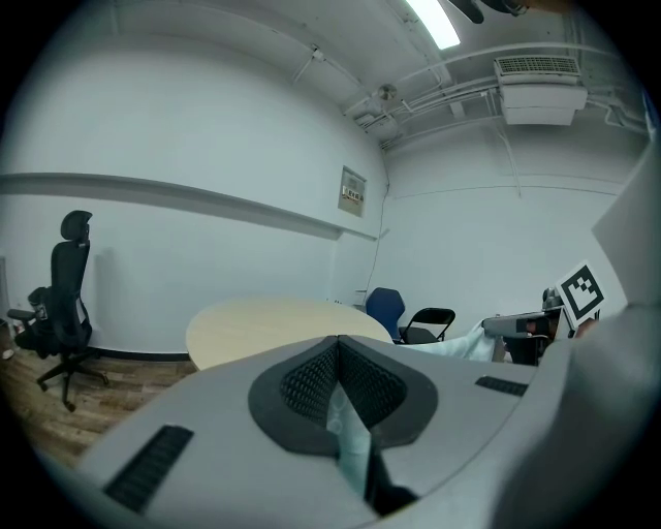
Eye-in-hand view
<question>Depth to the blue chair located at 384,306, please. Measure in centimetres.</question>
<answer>161.2 centimetres</answer>
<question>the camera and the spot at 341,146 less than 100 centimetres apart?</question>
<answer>No</answer>
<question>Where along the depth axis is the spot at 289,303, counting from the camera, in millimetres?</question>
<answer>1018 millimetres</answer>
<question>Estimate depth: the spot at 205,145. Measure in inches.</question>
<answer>30.6 inches</answer>
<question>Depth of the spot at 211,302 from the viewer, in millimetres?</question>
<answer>1078 millimetres</answer>
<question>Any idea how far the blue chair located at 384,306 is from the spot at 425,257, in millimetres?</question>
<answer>748 millimetres</answer>
